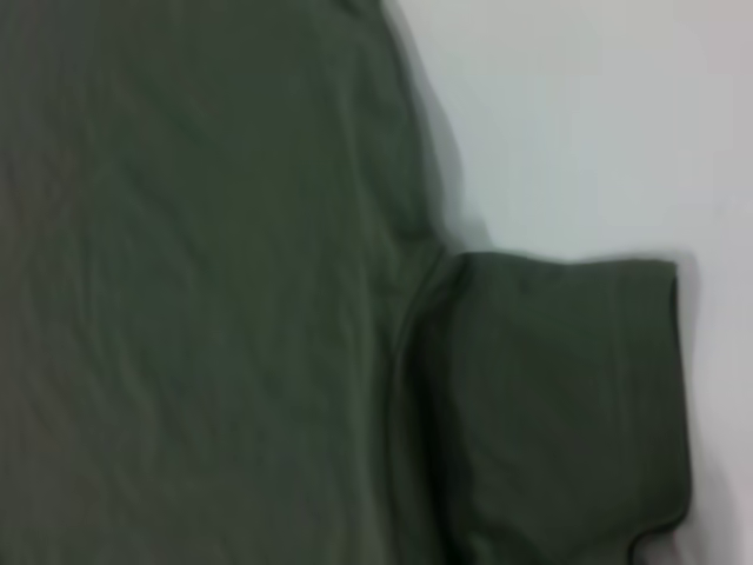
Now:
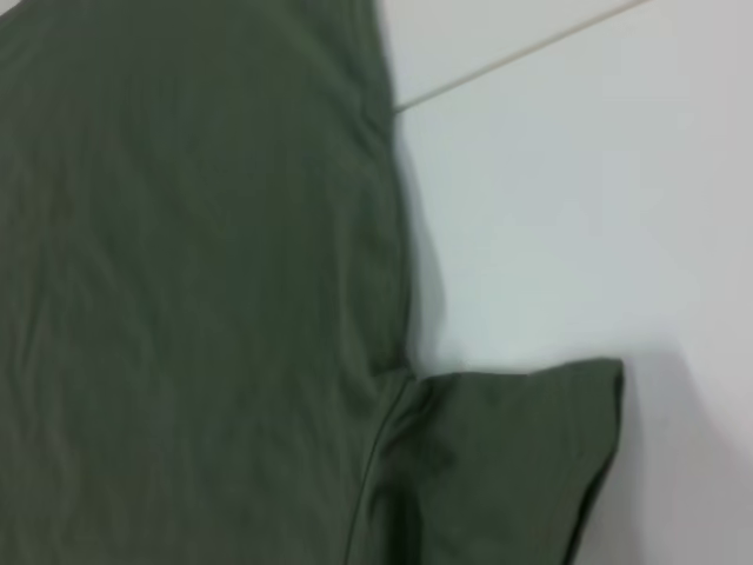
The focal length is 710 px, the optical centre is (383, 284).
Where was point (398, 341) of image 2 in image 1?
[419, 209]
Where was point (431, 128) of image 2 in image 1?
out of view
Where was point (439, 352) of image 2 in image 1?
[462, 214]
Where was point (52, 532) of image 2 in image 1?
[142, 463]
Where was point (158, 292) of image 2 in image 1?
[186, 217]
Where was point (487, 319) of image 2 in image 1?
[508, 163]
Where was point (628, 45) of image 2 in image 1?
out of view
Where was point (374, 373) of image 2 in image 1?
[401, 246]
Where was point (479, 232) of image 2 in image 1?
[485, 71]
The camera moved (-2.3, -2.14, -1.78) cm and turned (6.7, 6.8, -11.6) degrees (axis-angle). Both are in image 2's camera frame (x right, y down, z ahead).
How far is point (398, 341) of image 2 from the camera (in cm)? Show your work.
Match in image 1: (419, 209)
Lens distortion: small
Corrected for the turn = (419, 209) rotated by (-6.7, -6.8, 11.6) degrees = (341, 292)
Disparity in x = 341 - 398 = -57 px
Pixels from centre = 341 - 383 = -42 px
Depth = (focal length * move right - pixels from centre * move ahead) / disparity = (710 * (-2.3) - (-42) * (-1.78)) / (-57) = (-1633 - 74.76) / (-57) = -1707.76 / (-57) = 30.0 cm
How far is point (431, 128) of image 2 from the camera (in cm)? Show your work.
Match in image 1: out of view, so can't triangulate
Estimated depth ~ 34.1 cm
